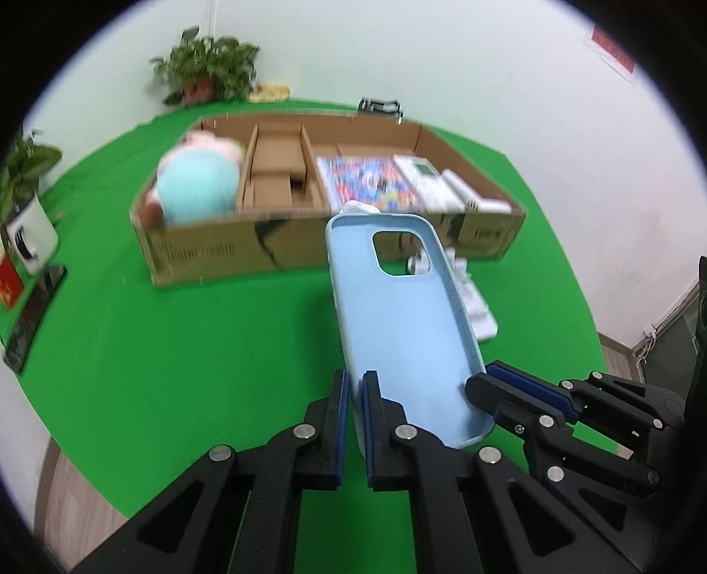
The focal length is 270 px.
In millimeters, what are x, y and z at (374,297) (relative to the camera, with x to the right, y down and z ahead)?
(11, -4, 157)

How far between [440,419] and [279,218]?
0.19 metres

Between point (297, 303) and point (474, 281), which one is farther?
point (474, 281)

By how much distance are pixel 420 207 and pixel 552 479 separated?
30.7cm

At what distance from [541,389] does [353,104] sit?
1.18m

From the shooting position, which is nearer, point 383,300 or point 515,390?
point 515,390

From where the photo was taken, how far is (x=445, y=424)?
0.428 feet

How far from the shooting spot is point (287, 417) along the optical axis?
0.19 meters

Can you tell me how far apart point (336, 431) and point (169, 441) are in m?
0.17

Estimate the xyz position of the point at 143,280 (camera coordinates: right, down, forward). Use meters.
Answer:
(-0.238, -0.027, 0.237)

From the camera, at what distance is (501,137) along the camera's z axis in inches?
32.38

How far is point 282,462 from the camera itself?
0.200 ft

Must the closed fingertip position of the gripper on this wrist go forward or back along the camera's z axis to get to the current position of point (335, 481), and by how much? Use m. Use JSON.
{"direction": "back", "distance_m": 0.067}

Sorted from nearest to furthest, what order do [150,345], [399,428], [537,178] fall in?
[399,428], [150,345], [537,178]

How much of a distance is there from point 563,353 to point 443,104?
100.4 cm

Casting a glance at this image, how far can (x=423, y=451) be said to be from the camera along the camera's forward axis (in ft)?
0.22

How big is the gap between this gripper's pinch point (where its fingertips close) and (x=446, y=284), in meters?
0.09

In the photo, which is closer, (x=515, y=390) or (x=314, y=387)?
(x=515, y=390)

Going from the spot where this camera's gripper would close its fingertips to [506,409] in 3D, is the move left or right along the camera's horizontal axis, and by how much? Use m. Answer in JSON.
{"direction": "right", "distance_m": 0.076}

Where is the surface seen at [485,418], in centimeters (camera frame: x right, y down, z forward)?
(7.5, 6.6, 13.3)

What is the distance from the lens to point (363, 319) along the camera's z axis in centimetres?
14.9

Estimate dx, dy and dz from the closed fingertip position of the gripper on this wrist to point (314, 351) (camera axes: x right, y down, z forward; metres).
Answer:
(-0.034, 0.005, 0.094)

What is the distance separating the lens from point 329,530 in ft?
0.46

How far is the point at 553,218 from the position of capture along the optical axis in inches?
38.58

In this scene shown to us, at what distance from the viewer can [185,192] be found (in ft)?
0.60

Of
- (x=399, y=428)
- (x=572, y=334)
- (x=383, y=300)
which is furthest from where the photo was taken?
(x=572, y=334)

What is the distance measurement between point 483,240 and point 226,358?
0.31 m
